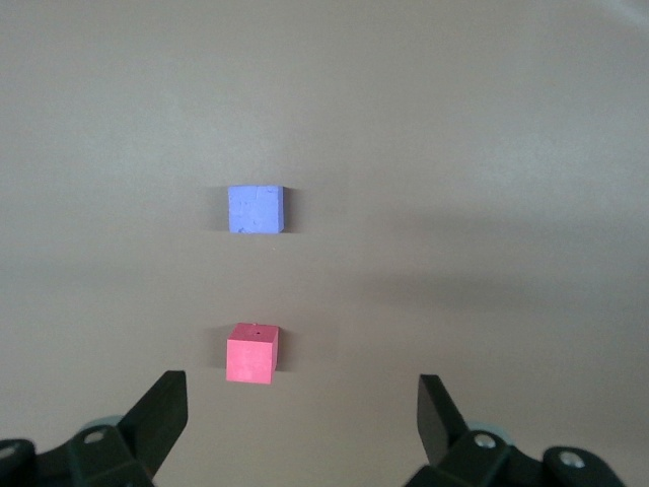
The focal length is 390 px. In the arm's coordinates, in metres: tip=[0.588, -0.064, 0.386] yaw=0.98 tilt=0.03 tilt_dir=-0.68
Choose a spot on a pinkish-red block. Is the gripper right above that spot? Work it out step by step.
Pinkish-red block: at (250, 342)
Where the gripper would land: (321, 258)
Gap right in the image ≈ -0.093 m
Gap up in the image ≈ -0.101 m
Image right, in the arm's axes = (cos(yaw), sin(yaw)) = (cos(0.98), sin(0.98)) = (0.557, 0.830)
Image up, in the arm's axes = (-sin(yaw), cos(yaw)) = (-0.830, 0.557)
Move = gap right · image right + gap up · image up = -0.093 · (0.557, 0.830) + (-0.101) · (-0.830, 0.557) = (0.032, -0.133) m
Goal = tip + move = (0.588, -0.064) + (0.032, -0.133) = (0.620, -0.197) m
Length of the move = √(0.032² + (-0.133)²) = 0.137 m
Lined up (within 0.02 m)? 0.137 ≥ 0.02, so no
